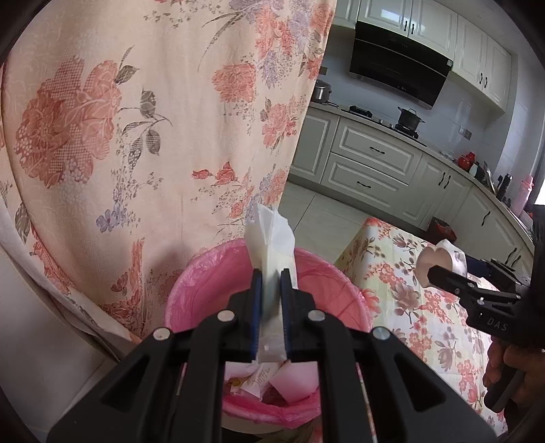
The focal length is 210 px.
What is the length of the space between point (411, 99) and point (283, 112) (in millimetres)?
1954

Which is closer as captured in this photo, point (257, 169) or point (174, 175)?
point (174, 175)

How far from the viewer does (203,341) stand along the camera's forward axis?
0.060 m

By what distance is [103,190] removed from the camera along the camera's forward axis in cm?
12.7

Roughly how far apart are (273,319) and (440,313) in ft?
1.469

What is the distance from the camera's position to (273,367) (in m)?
0.257

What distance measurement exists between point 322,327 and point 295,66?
517 mm

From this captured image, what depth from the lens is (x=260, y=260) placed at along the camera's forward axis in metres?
0.124

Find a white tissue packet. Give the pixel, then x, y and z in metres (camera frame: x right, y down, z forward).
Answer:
[273,239], at (0.001, 0.009, 0.130)

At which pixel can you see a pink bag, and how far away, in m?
(201,283), 0.264 m

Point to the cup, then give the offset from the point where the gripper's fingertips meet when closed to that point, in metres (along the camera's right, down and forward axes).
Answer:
[439,262], offset (0.181, 0.006, 0.038)

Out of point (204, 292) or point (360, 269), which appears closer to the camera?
point (204, 292)

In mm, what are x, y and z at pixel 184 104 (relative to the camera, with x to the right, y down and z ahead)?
(-104, -144, 205)

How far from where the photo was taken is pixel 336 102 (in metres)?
1.824

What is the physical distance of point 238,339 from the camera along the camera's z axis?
0.222 ft

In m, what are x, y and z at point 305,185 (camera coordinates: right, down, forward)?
(0.317, -0.364, 1.924)

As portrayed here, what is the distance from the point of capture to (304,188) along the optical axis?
1937 mm

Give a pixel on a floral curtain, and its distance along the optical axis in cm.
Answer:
[153, 119], 17.8 cm

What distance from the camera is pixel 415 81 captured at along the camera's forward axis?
4.085 ft

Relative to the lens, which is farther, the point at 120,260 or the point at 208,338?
the point at 120,260

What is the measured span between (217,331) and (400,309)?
0.390 m
